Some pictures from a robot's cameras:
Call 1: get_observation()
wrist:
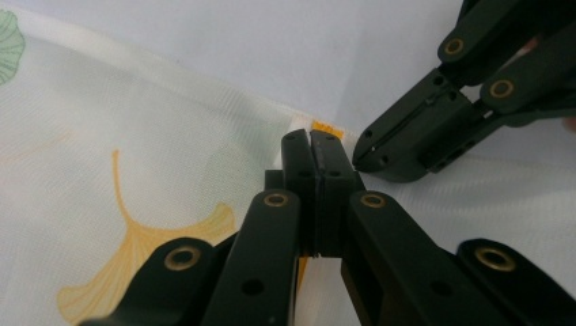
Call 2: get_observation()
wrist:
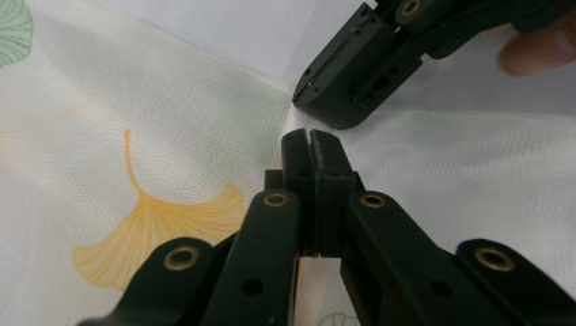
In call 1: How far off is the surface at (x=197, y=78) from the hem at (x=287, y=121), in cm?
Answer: 4 centimeters
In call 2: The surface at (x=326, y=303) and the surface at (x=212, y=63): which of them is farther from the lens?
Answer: the surface at (x=212, y=63)
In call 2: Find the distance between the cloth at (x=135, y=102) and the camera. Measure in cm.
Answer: 12 centimeters
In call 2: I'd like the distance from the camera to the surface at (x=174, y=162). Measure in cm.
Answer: 11 centimeters
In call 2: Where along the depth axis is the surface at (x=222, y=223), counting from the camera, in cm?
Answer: 11 centimeters
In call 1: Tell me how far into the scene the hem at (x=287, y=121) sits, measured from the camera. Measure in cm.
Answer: 12 centimeters
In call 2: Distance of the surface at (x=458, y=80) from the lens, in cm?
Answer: 13 centimeters
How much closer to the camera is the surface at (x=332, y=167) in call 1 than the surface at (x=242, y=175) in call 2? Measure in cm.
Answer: 4 centimeters
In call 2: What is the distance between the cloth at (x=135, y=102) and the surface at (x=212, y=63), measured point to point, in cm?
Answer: 4 centimeters
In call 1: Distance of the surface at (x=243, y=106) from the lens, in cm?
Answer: 12 centimeters
